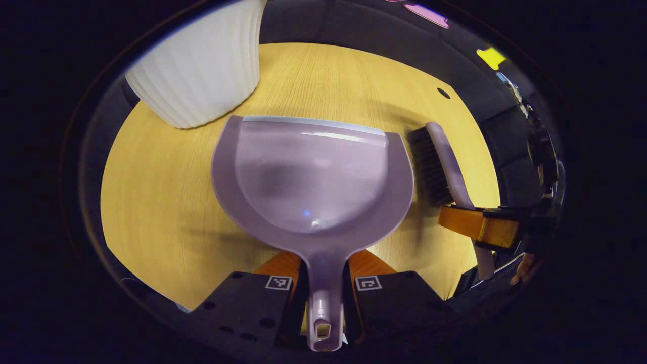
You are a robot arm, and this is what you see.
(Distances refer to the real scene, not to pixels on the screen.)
Query: how far pixel <311, 165> from pixel <333, 237>
Result: approx 8.3cm
Query: how far pixel <329, 109> from pixel <427, 234>
Result: approx 23.5cm
Query: how far pixel <328, 101> from pixel <391, 153>
Result: approx 12.6cm
Query: What distance is pixel <329, 109> from the camera at?
Result: Pixel <329, 109> sits about 20.3cm away.
Query: Find which of pixel <391, 153> and pixel <317, 76> lies farther from the camera.
Result: I think pixel <317, 76>.
